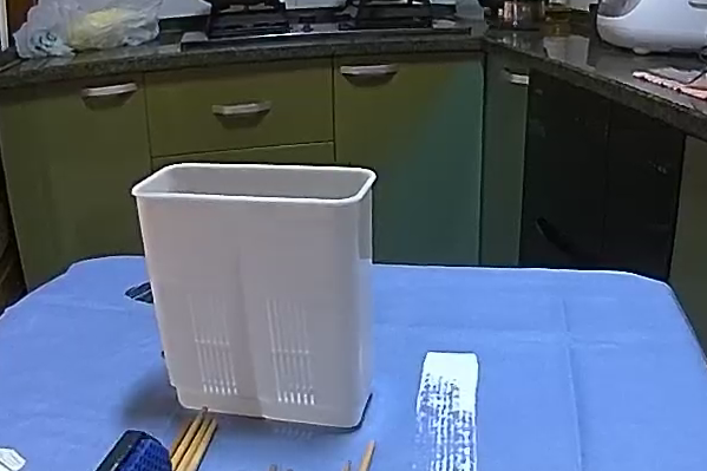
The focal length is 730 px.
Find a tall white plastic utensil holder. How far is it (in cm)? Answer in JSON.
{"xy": [259, 259], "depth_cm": 41.3}
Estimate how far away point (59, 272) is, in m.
1.722
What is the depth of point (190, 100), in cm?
167.1
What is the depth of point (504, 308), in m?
0.620
